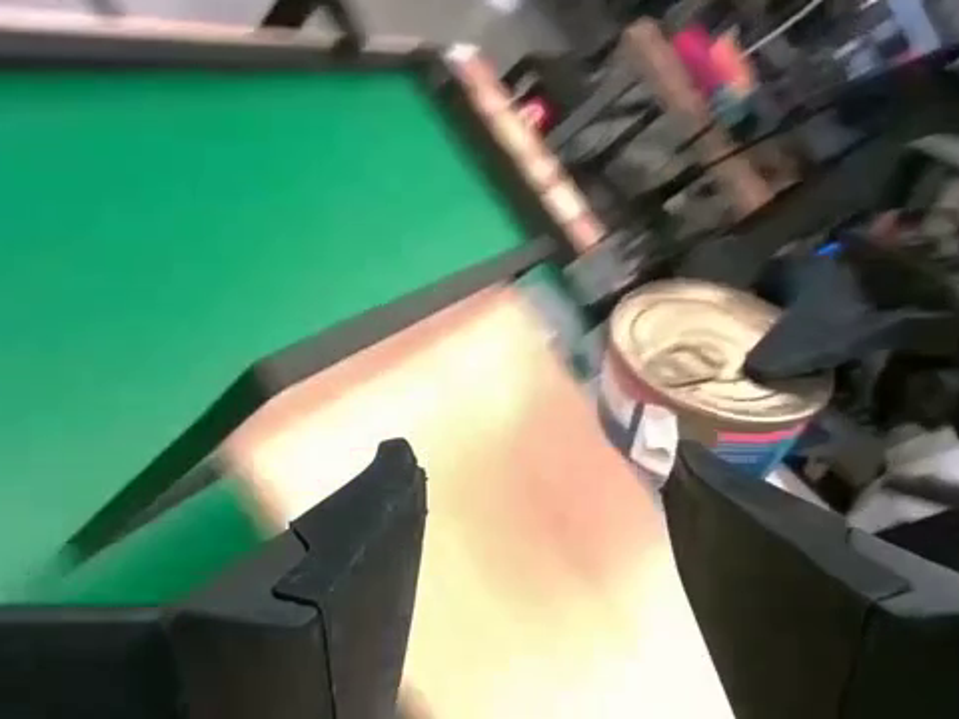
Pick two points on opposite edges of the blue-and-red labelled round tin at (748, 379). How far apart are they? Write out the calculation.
True size ~ 8.7 cm
Edges: (600, 377), (830, 381)
Size in the image = sqrt((830 - 600)**2 + (381 - 377)**2) = 230 px
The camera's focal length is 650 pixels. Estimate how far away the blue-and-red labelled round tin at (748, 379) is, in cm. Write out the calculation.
Depth = focal length * true size / size in the image = 650 * 8.7 / 230 = 24.6 cm
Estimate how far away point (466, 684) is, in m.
0.224
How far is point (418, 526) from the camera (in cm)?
9.5
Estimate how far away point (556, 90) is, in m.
2.181
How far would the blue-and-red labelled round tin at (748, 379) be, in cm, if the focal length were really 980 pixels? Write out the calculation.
Depth = focal length * true size / size in the image = 980 * 8.7 / 230 = 37.1 cm
